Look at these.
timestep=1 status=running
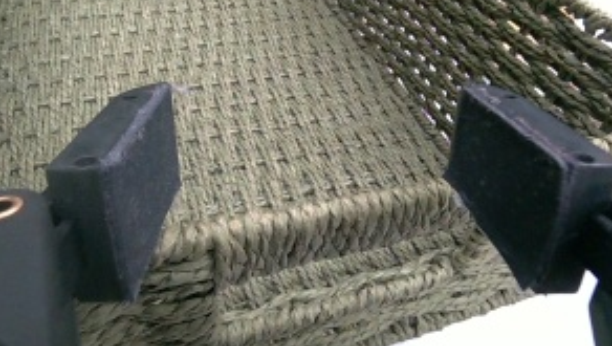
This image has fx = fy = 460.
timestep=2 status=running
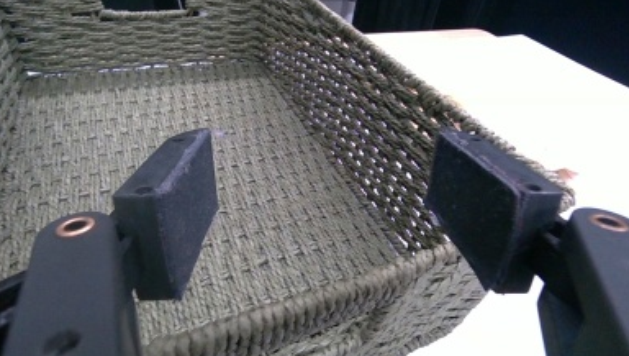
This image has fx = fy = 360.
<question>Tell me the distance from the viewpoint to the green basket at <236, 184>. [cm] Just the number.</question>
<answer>28.2</answer>
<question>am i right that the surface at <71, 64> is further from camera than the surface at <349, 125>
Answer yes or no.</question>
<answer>yes</answer>
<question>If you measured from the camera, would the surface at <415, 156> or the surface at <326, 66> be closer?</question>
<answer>surface at <415, 156></answer>
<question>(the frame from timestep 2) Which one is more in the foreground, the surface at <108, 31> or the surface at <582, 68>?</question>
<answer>surface at <108, 31></answer>
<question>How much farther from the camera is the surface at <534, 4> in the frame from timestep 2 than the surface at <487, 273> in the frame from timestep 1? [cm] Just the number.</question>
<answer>91.7</answer>
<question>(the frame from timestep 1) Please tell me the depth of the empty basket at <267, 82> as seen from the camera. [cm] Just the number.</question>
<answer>29.9</answer>
